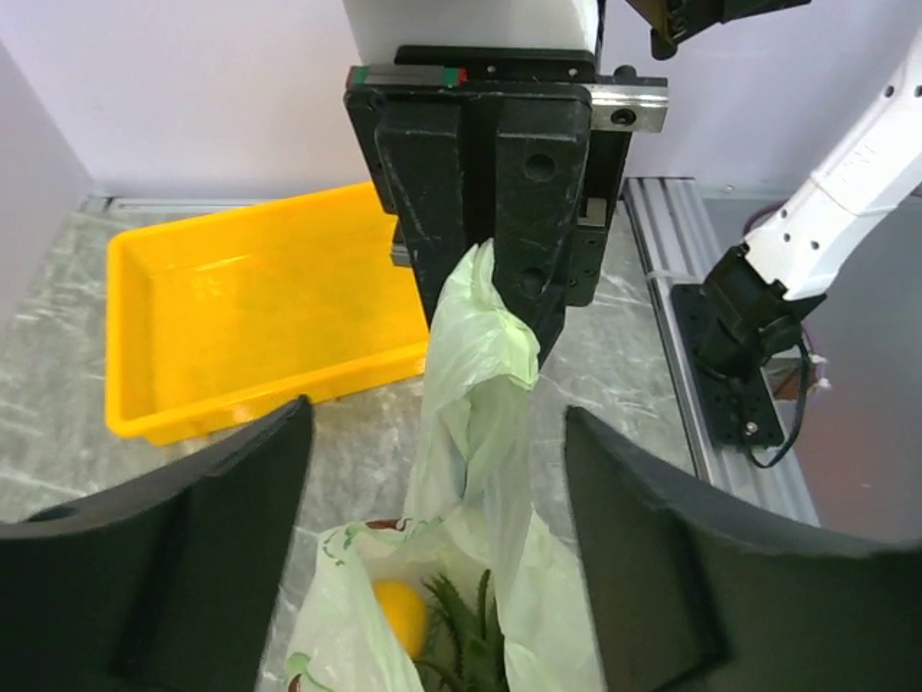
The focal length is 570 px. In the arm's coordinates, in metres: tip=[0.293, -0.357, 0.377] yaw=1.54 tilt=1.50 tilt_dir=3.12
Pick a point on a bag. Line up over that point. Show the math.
Bag: pixel (483, 355)
Spot straight below the gripper: (454, 626)
Error right in the image ≈ 0.013 m
Error up in the image ≈ 0.016 m
Image right, in the arm's axes = (cos(yaw), sin(yaw)) = (cos(1.54), sin(1.54)) = (0.031, 1.000)
Image up, in the arm's axes = (-sin(yaw), cos(yaw)) = (-1.000, 0.031)
Move = error right × image right + error up × image up = 0.013 × (0.031, 1.000) + 0.016 × (-1.000, 0.031) = (-0.016, 0.013) m
Target = tip + move = (0.293, -0.357) + (-0.016, 0.013) = (0.277, -0.344) m
Length of the move = √((-0.016)² + 0.013²) = 0.021 m
Lined up before moving (within 0.02 m)? 0.021 ≥ 0.02, so no
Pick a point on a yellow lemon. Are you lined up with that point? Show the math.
Yellow lemon: pixel (402, 611)
Spot straight below the gripper: (454, 626)
Error right in the image ≈ -0.035 m
Error up in the image ≈ 0.005 m
Image right, in the arm's axes = (cos(yaw), sin(yaw)) = (cos(1.54), sin(1.54)) = (0.031, 1.000)
Image up, in the arm's axes = (-sin(yaw), cos(yaw)) = (-1.000, 0.031)
Move = error right × image right + error up × image up = -0.035 × (0.031, 1.000) + 0.005 × (-1.000, 0.031) = (-0.006, -0.035) m
Target = tip + move = (0.293, -0.357) + (-0.006, -0.035) = (0.287, -0.392) m
Length of the move = √((-0.006)² + (-0.035)²) = 0.036 m
Lined up (within 0.02 m)? 0.036 ≥ 0.02, so no
